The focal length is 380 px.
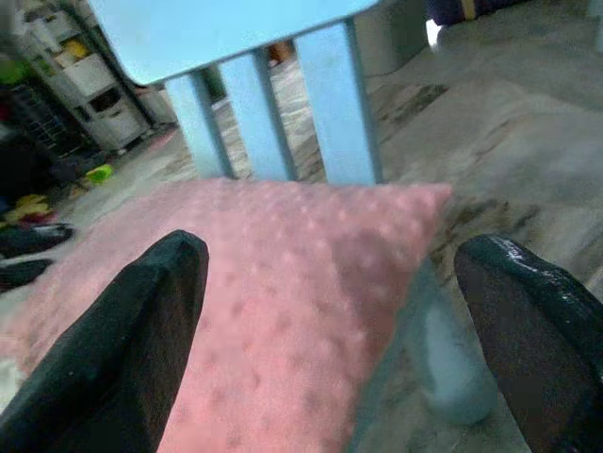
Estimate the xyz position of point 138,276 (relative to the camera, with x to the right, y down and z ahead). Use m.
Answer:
(-0.031, 0.010, 0.073)

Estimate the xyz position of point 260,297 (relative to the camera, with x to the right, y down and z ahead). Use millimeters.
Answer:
(-22, 39, 205)

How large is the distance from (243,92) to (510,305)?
32.7 centimetres

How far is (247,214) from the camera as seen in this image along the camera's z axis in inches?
10.54

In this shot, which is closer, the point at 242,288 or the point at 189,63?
the point at 242,288

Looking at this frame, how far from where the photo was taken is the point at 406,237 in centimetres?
22.9

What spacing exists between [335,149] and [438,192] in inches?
3.74

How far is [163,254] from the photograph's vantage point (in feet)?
0.271

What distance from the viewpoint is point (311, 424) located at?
0.165 meters

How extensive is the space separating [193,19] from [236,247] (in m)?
0.225

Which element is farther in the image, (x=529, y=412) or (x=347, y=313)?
(x=347, y=313)

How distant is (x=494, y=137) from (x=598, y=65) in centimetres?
34.1

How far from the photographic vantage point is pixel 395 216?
0.778ft

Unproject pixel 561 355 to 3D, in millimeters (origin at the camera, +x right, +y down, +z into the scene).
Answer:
(43, 22, 63)

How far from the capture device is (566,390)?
6.3 centimetres

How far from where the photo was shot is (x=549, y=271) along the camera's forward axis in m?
0.073

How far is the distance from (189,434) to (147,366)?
13.5 cm

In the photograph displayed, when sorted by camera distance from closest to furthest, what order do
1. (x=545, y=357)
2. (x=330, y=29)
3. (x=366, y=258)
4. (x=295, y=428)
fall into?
1. (x=545, y=357)
2. (x=295, y=428)
3. (x=366, y=258)
4. (x=330, y=29)

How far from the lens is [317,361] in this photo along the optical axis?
0.178 meters

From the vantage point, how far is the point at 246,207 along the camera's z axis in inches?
10.92

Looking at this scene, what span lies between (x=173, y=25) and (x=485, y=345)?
37.2 cm

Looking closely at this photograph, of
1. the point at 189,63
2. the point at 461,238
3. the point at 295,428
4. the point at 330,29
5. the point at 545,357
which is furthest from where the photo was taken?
the point at 461,238

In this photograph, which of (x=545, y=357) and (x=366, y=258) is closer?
(x=545, y=357)
